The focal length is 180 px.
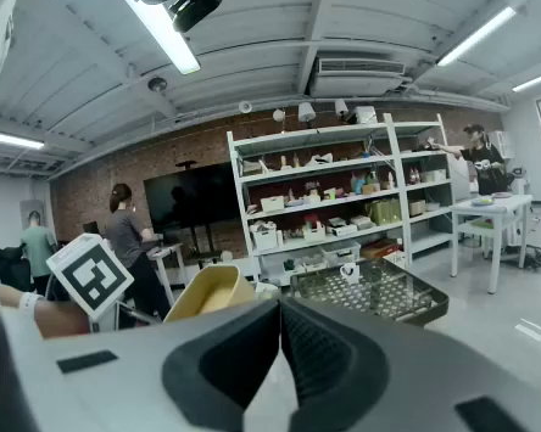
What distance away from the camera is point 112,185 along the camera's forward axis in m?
2.646

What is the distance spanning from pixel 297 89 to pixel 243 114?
0.923m

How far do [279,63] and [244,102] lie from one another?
83.7 cm

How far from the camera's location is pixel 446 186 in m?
2.073

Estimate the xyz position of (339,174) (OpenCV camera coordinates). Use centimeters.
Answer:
(101.4, -60.9, 256.2)

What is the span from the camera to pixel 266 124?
2540 millimetres

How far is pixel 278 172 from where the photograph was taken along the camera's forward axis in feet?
6.431

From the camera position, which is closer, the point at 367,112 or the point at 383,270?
the point at 383,270

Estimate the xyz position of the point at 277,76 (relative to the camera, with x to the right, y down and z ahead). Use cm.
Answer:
(8.2, -200.0, 222.6)

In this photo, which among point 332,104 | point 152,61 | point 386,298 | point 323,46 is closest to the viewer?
point 386,298

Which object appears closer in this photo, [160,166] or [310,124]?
[310,124]

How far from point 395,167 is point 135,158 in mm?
3881

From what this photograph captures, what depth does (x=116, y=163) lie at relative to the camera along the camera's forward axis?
2.629 meters

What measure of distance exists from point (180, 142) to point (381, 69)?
10.066 ft

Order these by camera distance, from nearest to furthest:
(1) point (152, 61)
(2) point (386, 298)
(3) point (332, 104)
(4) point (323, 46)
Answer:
1. (2) point (386, 298)
2. (1) point (152, 61)
3. (4) point (323, 46)
4. (3) point (332, 104)

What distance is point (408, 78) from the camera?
2.038 m

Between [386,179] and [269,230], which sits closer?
[269,230]

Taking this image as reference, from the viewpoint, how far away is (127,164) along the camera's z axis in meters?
2.625

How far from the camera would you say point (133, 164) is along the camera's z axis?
8.599 feet

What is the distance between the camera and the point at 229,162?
2118 mm

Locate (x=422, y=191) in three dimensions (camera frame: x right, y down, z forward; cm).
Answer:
(257.2, -39.6, 255.6)

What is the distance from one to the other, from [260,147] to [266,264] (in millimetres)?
1642

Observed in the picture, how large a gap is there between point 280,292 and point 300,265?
1.493ft
